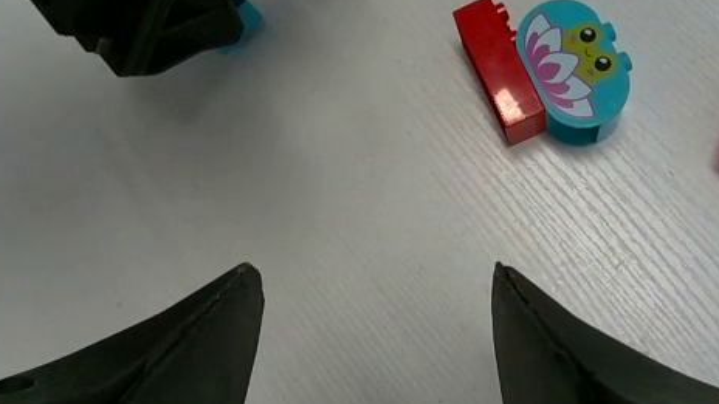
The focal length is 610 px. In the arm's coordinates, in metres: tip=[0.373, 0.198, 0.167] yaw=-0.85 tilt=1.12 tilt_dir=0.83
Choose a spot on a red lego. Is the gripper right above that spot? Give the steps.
Red lego: pixel (482, 20)
Where the gripper would land: (457, 314)
Error right in the image ≈ 0.018 m
Error up in the image ≈ 0.132 m
Image right, in the arm's axes = (cos(yaw), sin(yaw)) = (cos(-0.85), sin(-0.85)) = (0.660, -0.751)
Image up, in the arm's axes = (-sin(yaw), cos(yaw)) = (0.751, 0.660)
Move = error right × image right + error up × image up = 0.018 × (0.660, -0.751) + 0.132 × (0.751, 0.660) = (0.111, 0.074) m
Target = tip + move = (0.373, 0.198) + (0.111, 0.074) = (0.484, 0.272) m
Distance to move = √(0.111² + 0.074²) = 0.133 m
Lined up (within 0.02 m)? 0.133 ≥ 0.02, so no
